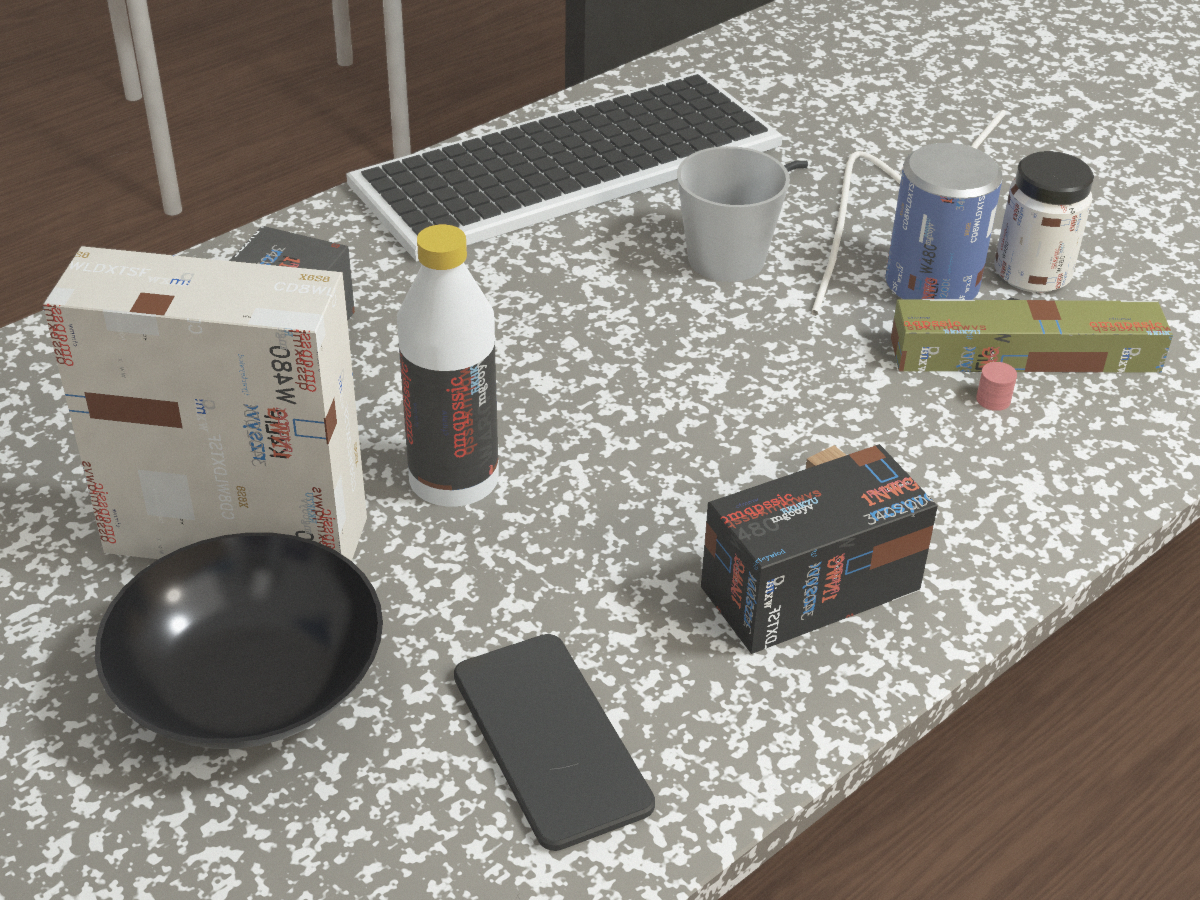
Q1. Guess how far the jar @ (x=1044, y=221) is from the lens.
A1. ~4.2 feet

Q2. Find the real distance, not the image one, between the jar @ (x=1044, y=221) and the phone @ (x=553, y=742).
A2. ~1.9 feet

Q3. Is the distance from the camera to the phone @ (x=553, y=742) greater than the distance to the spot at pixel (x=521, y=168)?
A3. no

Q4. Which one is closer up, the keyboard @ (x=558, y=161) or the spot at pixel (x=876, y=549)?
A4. the spot at pixel (x=876, y=549)

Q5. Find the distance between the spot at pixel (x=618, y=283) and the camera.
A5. ~4.4 feet

